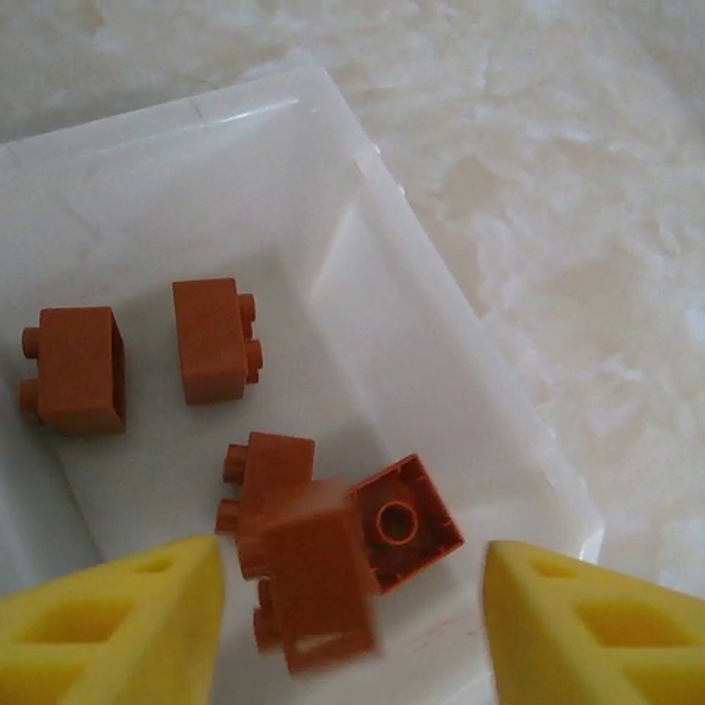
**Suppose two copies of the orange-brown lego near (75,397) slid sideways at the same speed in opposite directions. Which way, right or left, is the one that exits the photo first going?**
left

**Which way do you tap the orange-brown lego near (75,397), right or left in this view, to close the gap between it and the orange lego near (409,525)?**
right

